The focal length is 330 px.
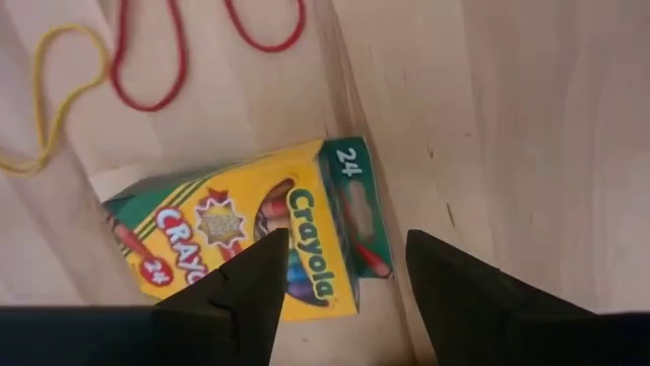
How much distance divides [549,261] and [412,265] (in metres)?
0.089

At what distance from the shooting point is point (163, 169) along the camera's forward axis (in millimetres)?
157

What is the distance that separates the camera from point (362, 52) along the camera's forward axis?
129mm

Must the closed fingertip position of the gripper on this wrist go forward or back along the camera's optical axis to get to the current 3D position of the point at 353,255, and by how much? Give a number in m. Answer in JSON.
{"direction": "forward", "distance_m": 0.045}

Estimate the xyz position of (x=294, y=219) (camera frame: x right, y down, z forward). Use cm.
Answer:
(-1.1, 1.3, 12.8)

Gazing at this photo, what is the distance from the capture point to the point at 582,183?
135 mm

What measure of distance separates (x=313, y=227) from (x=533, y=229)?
9.8cm

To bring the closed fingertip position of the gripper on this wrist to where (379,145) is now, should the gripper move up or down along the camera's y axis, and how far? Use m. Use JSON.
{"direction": "up", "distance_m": 0.035}

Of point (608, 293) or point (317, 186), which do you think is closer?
point (317, 186)

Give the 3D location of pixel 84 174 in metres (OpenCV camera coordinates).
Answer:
(-0.120, -0.005, 0.164)

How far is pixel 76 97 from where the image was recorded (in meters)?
0.150

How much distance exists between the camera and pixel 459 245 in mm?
151

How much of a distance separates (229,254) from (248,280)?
0.073 m

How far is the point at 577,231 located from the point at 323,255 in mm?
111

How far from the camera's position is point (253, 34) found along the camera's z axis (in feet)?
0.431

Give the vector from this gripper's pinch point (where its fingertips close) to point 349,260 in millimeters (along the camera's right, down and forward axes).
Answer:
(1, 14, 33)

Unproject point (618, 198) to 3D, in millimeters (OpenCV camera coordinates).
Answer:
(122, 6, 135)

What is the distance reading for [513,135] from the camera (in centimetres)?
13.2

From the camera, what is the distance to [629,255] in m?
0.142

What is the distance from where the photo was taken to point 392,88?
0.432 feet

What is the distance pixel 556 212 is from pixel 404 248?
0.066 metres

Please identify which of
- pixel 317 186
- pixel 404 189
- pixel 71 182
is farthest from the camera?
pixel 71 182

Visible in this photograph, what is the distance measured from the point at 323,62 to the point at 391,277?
103mm

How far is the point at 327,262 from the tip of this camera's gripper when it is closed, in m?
0.028

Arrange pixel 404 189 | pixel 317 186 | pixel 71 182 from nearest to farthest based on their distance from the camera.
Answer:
pixel 317 186 → pixel 404 189 → pixel 71 182

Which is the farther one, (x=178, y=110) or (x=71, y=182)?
(x=71, y=182)
